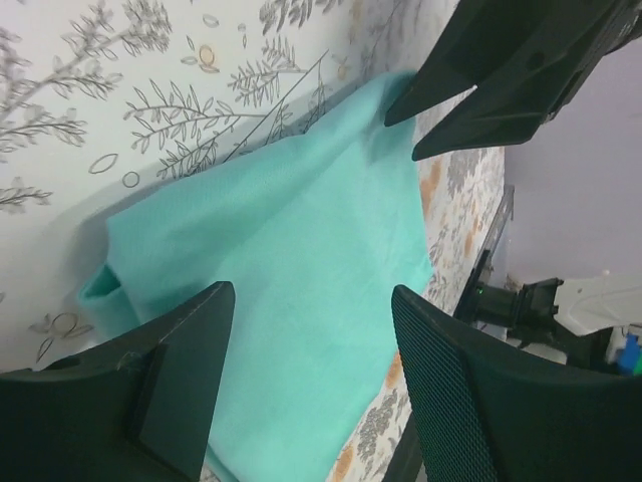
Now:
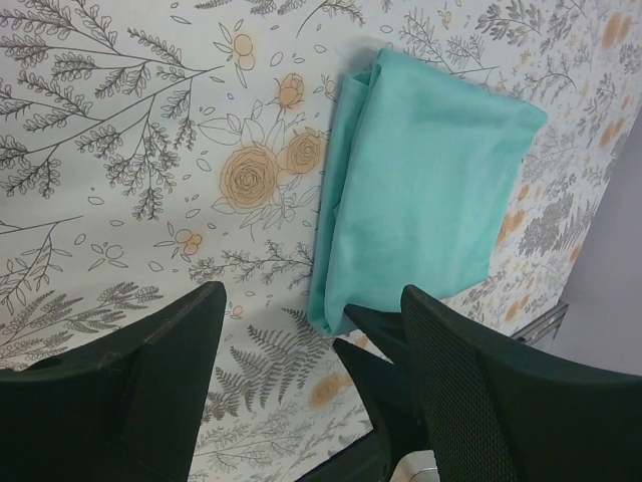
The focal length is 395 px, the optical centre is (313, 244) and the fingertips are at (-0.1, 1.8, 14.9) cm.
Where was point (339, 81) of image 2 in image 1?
[74, 306]
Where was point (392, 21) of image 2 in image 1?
[107, 143]
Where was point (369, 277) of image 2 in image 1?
[309, 435]
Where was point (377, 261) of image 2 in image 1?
[303, 415]
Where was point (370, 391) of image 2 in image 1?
out of view
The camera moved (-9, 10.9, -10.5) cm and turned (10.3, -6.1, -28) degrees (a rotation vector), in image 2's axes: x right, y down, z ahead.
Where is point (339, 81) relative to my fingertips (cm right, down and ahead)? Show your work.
Same point in image 1: (74, 306)
Lens distortion: small
Without the rotation = (74, 306) rotated by (-10.3, 6.1, 28) degrees = (106, 265)
Parallax in x = 106 - 339 = -233 px
Pixels from centre = 106 - 313 = -207 px
Depth = (focal length * move right - pixels from centre * move ahead) / parallax = (395 * (-9) - (-207) * (-10.5)) / (-233) = (-3555 - 2173.5) / (-233) = -5728.5 / (-233) = 24.6 cm
Right of the camera = (x - centre x) * depth / focal length = (339 - 313) * 24.6 / 395 = 1.6 cm
Down from the camera = (y - centre y) * depth / focal length = (81 - 244) * 24.6 / 395 = -10.2 cm
From the fingertips = (right, down, depth) - fingertips = (1.6, -10.2, 24.6) - (-0.1, 1.8, 14.9) = (1.7, -12.0, 9.7) cm
Between the fingers? no
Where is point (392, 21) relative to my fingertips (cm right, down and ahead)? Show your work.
Same point in image 1: (107, 143)
Lens distortion: small
Without the rotation = (107, 143) rotated by (-10.3, 6.1, 28) degrees = (213, 149)
Parallax in x = 213 - 392 = -179 px
Pixels from centre = 213 - 313 = -100 px
Depth = (focal length * move right - pixels from centre * move ahead) / parallax = (395 * (-9) - (-100) * (-10.5)) / (-179) = (-3555 - 1050) / (-179) = -4605 / (-179) = 25.7 cm
Right of the camera ~ 5.3 cm
Down from the camera ~ -14.6 cm
From the fingertips = (right, down, depth) - fingertips = (5.3, -14.6, 25.7) - (-0.1, 1.8, 14.9) = (5.4, -16.4, 10.8) cm
Between the fingers? no
